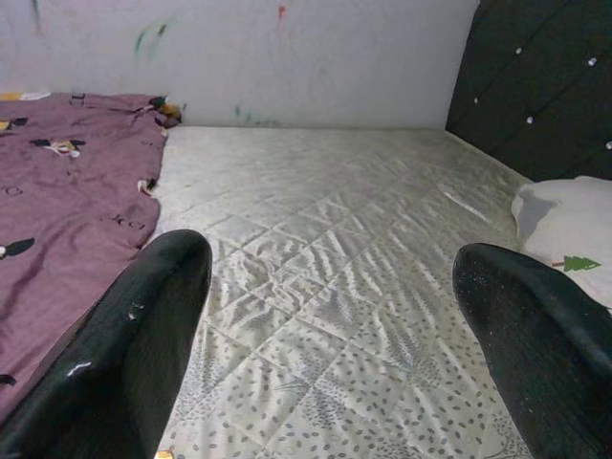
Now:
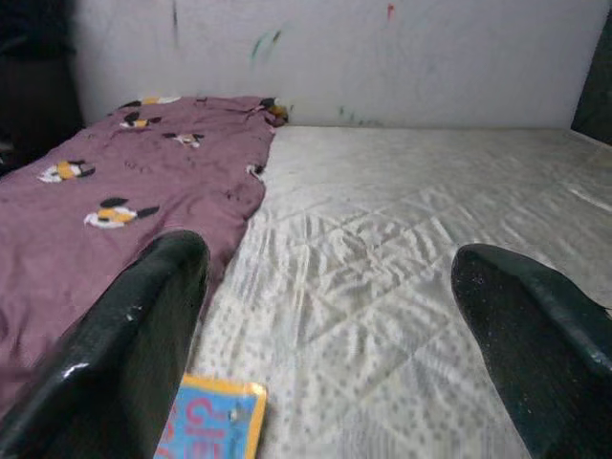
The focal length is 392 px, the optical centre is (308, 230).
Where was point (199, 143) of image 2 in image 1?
[79, 152]
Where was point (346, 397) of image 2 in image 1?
[253, 441]
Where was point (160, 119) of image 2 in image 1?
[26, 120]
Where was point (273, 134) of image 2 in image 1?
[165, 137]
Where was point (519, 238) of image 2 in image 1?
[403, 247]
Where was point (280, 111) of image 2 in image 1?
[172, 111]
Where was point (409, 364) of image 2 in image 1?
[311, 396]
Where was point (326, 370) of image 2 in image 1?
[232, 415]
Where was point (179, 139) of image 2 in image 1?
[53, 147]
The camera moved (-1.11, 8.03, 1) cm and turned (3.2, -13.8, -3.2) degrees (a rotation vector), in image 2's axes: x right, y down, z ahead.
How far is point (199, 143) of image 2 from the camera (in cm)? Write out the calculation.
Same point in image 1: (79, 152)
Lens distortion: small
Without the rotation = (79, 152) rotated by (-3.2, 13.8, 3.2) degrees = (197, 172)
Disparity in y = 172 - 143 = 29 px
Pixels from centre = 172 - 230 = -58 px
Depth = (focal length * move down - pixels from centre * move ahead) / disparity = (392 * 8.03 - (-58) * 1) / 29 = (3147.76 - (-58)) / 29 = 3205.76 / 29 = 110.5 cm
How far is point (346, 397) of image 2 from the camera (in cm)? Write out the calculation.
Same point in image 1: (253, 441)
Lens distortion: small
Without the rotation = (253, 441) rotated by (-3.2, 13.8, 3.2) degrees = (335, 467)
Disparity in y = 467 - 397 = 70 px
Pixels from centre = 467 - 230 = 237 px
Depth = (focal length * move down - pixels from centre * move ahead) / disparity = (392 * 8.03 - 237 * 1) / 70 = (3147.76 - 237) / 70 = 2910.76 / 70 = 41.6 cm
